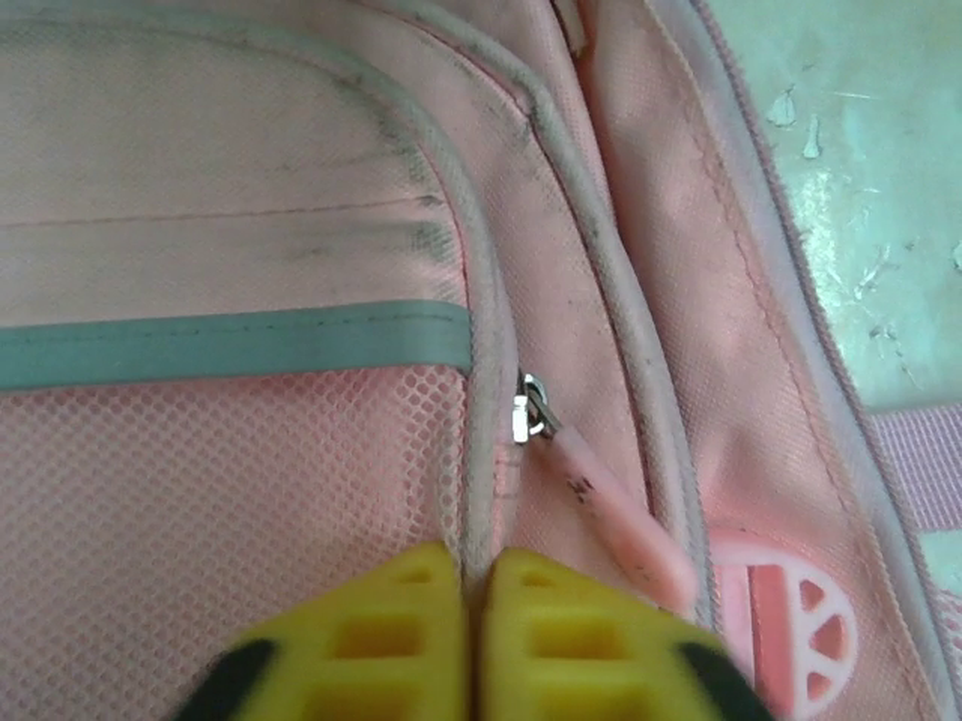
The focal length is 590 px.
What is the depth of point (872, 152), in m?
0.14
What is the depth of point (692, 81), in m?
0.10
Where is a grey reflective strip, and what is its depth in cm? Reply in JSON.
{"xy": [227, 349], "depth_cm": 9.2}
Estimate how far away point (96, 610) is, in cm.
8.9
